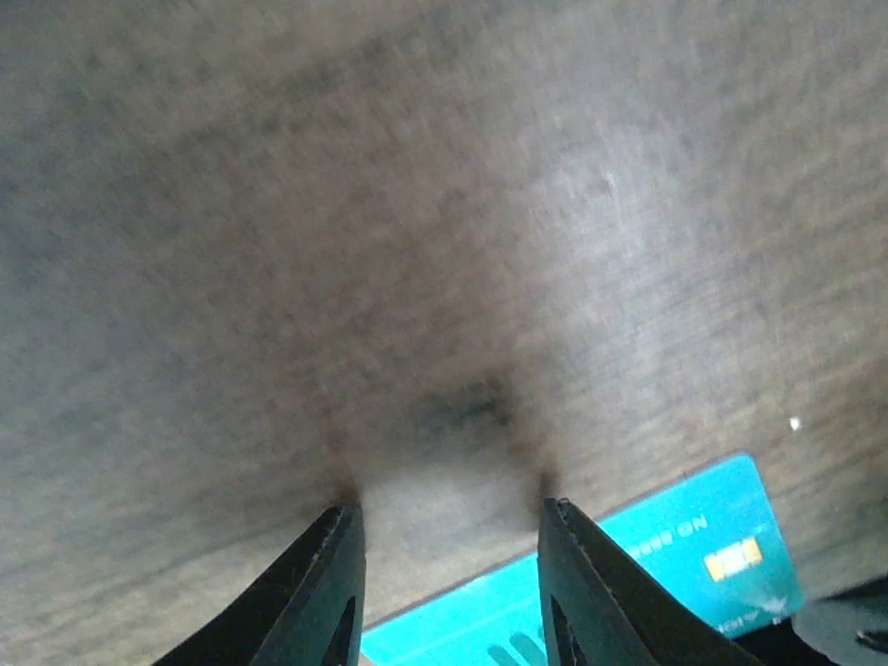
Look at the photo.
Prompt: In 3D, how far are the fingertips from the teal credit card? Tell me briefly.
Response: Around 51 mm to the teal credit card.

